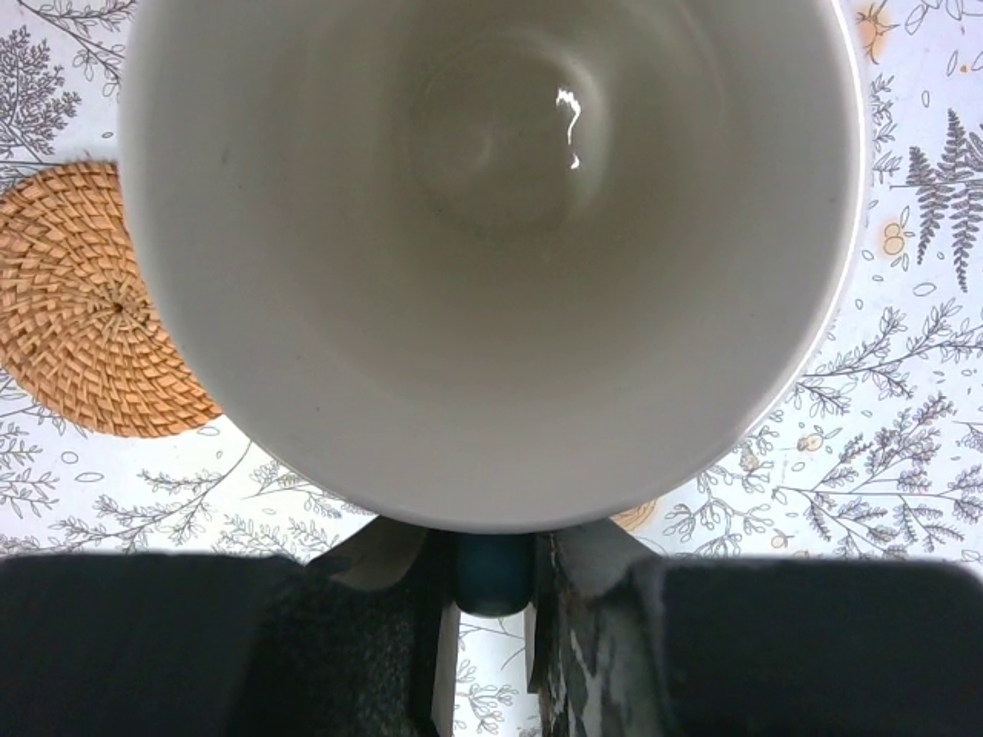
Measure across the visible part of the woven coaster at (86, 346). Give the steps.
Real size ≈ 10.1 cm
Edges: (21, 182), (130, 434)
Apparent size = √((130 - 21)² + (434 - 182)²) = 275 px
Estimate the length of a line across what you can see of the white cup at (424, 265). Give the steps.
Real size ≈ 8.2 cm
Edges: (140, 265), (847, 265)
Apparent size = 847 - 140 = 707 px
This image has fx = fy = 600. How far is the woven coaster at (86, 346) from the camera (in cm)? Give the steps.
Depth = focal length × real size / apparent size = 600 × 10.1 / 275 = 22.0 cm
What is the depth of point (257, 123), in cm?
8.1
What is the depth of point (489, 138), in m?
0.138
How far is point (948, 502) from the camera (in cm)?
30.1
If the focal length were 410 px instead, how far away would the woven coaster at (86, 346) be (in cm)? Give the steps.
Depth = focal length × real size / apparent size = 410 × 10.1 / 275 = 15.1 cm
